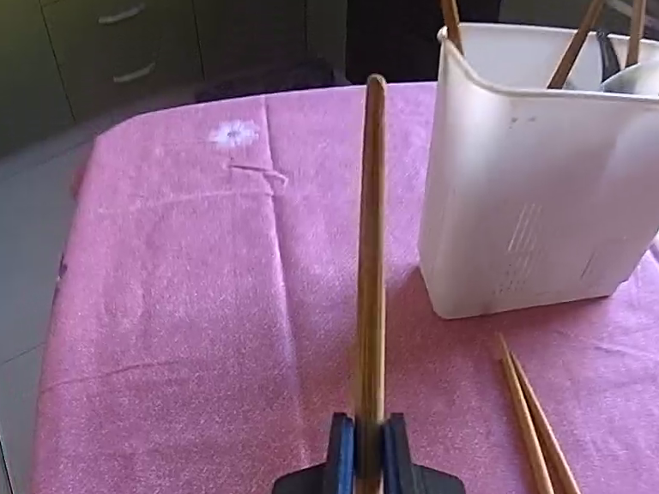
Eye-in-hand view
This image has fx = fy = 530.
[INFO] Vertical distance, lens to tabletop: 25cm
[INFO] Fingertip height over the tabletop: 13cm
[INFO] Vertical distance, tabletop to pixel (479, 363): 0cm
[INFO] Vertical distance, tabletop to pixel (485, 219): 9cm
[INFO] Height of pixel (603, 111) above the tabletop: 15cm
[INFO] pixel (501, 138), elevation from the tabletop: 13cm
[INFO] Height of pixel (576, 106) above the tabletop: 15cm
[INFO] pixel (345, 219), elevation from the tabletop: 0cm
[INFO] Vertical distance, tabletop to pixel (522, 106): 15cm
